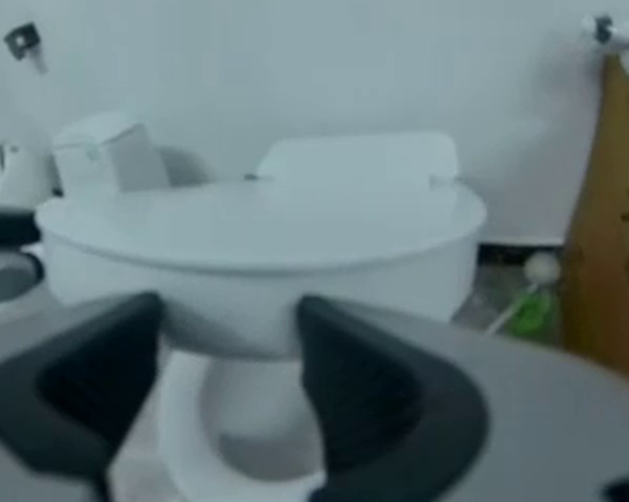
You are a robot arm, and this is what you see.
The spot at pixel [462, 7] is at a depth of 49.6 cm.
The depth of the spot at pixel [452, 162] is 56.3 cm.
A straight line from the spot at pixel [57, 59] to the spot at pixel [193, 134] would be 79.7 cm long.
From where the picture was taken, the spot at pixel [477, 36] is about 53.4 cm away.
Checking the spot at pixel [9, 224] against the spot at pixel [57, 59], the farther from the camera turns out to be the spot at pixel [57, 59].
From the lens, the spot at pixel [228, 3] is about 58.6 cm away.
Going straight from the spot at pixel [9, 224] to the spot at pixel [452, 162] covers 63.6 cm.
The depth of the spot at pixel [193, 134] is 96.0 cm.
